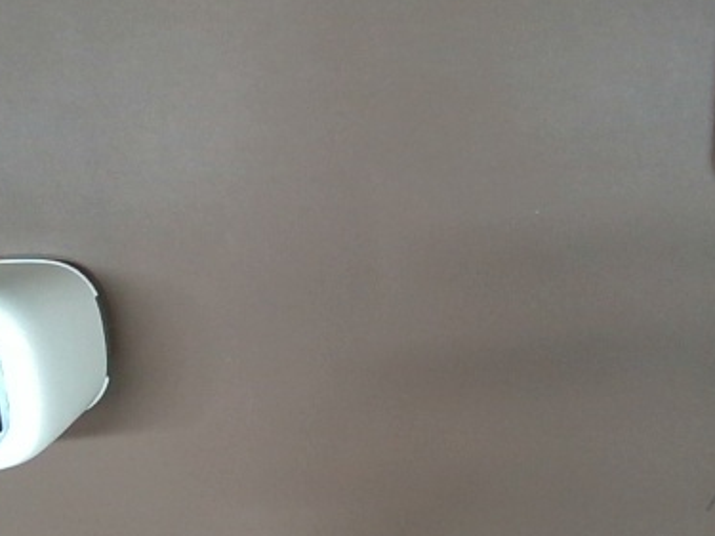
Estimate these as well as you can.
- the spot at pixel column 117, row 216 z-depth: 24 in.
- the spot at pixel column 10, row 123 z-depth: 24 in.
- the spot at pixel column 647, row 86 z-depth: 25 in.
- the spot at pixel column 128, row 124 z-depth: 24 in.
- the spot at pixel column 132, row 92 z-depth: 24 in.
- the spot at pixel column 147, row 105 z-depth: 24 in.
